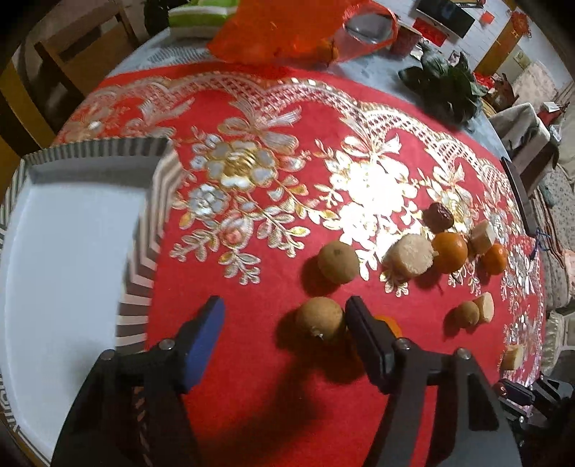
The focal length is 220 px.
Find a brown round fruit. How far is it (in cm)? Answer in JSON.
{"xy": [319, 317], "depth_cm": 10.7}
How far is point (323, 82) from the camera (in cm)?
20.7
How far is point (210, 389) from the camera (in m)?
0.106
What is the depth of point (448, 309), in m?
0.143
